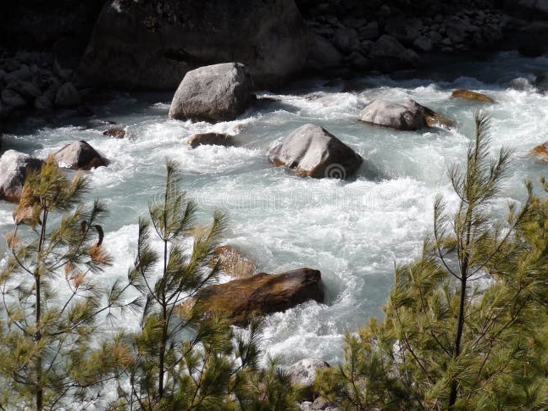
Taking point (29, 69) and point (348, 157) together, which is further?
point (29, 69)

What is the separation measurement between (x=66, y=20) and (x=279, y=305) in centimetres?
1419

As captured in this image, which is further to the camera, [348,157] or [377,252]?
[348,157]

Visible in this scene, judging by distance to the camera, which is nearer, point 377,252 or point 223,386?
point 223,386

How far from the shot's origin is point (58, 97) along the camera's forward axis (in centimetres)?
1516

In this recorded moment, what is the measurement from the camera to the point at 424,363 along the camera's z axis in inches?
149

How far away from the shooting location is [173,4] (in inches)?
634

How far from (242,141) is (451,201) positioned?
459 centimetres

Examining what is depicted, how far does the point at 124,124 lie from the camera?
14043 millimetres

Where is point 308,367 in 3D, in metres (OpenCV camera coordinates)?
(0.33, 1.55, 6.18)

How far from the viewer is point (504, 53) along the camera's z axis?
1948 cm

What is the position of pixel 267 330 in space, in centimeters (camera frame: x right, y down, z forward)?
(-7, 139, 722)

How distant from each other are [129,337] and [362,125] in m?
10.3

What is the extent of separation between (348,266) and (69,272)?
515 cm

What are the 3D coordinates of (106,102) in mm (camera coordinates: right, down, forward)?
(-4068, -2488, 15540)

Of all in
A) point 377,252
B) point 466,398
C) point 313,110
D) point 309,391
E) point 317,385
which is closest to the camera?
point 466,398

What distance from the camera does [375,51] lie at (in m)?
18.8

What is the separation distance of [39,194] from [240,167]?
7.94 metres

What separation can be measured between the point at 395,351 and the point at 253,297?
3348 mm

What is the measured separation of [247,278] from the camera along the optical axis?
780 cm

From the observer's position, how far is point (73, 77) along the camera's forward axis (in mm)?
16444

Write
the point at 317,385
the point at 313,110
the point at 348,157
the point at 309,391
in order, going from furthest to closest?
the point at 313,110
the point at 348,157
the point at 309,391
the point at 317,385

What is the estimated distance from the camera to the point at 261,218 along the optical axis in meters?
9.71
